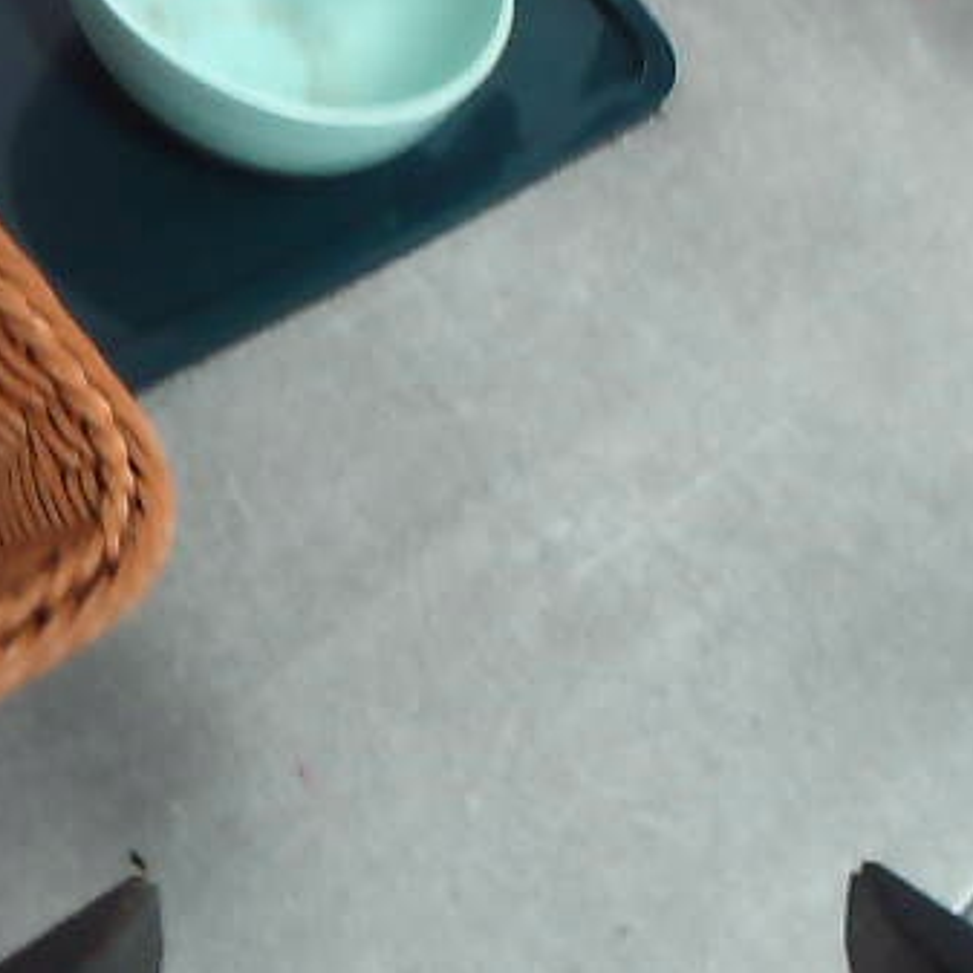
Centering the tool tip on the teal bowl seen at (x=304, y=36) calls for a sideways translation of 6.3 cm to the left.
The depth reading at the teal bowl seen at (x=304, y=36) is 39.6 cm.
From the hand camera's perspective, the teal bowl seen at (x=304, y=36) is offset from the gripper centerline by 9.0 cm up.
